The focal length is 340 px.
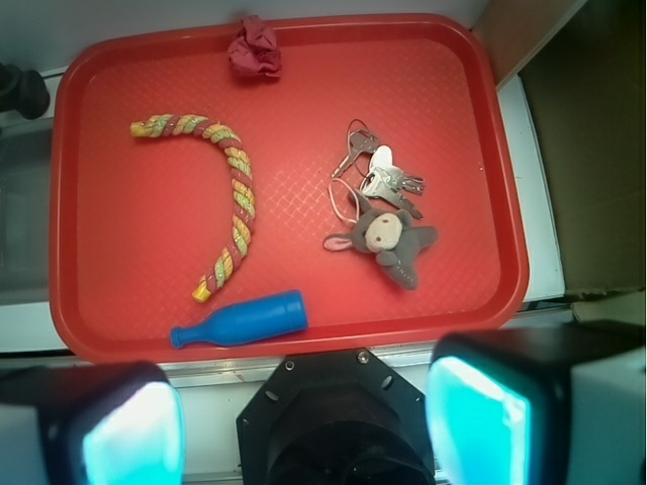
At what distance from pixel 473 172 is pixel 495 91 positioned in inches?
3.15

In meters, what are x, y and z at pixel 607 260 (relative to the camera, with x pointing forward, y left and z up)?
(0.249, -0.242, -0.010)

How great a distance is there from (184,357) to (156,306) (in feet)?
0.161

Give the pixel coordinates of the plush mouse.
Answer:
(390, 240)

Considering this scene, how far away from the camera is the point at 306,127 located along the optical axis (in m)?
0.294

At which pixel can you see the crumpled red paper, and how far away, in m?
[254, 50], 0.271 m

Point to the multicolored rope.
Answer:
(239, 188)

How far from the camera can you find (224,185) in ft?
0.938

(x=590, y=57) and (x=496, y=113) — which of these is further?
(x=496, y=113)

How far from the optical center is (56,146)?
277 millimetres

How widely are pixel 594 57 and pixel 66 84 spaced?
0.447 m

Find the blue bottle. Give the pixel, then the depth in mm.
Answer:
(244, 319), 253 mm

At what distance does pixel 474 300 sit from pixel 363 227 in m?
0.119

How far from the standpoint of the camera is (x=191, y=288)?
0.276 m

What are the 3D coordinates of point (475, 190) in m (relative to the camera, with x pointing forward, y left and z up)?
(0.293, -0.150, 0.051)

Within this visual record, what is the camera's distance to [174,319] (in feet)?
0.896

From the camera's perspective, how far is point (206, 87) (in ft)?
0.972

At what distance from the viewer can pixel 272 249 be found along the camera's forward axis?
0.280 metres

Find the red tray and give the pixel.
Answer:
[90,332]

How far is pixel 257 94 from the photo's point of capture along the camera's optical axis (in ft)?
0.971
